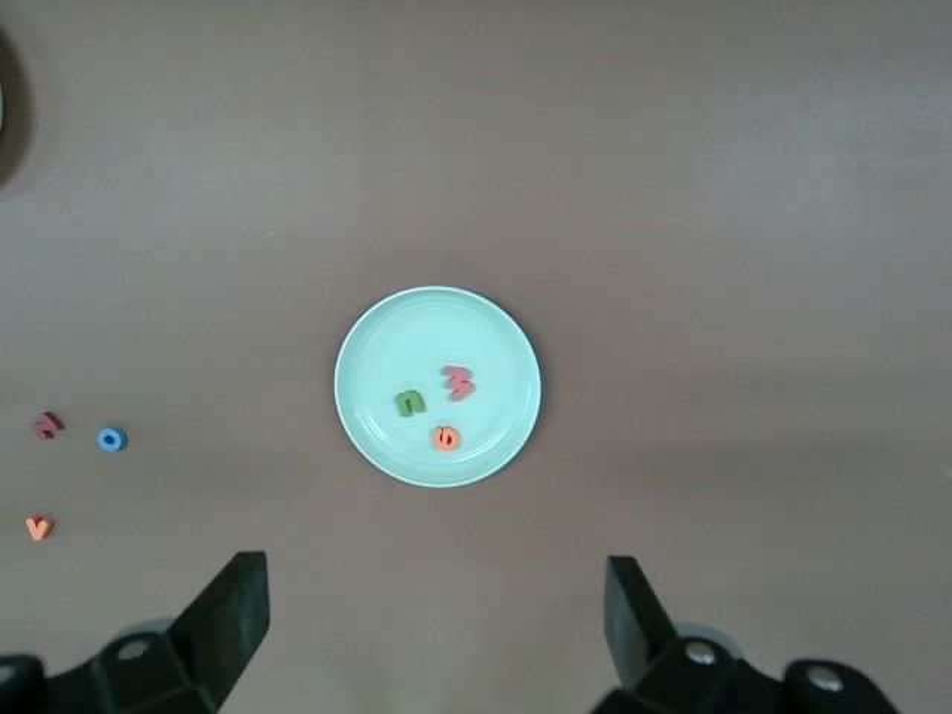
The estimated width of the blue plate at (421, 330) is 0.198m.
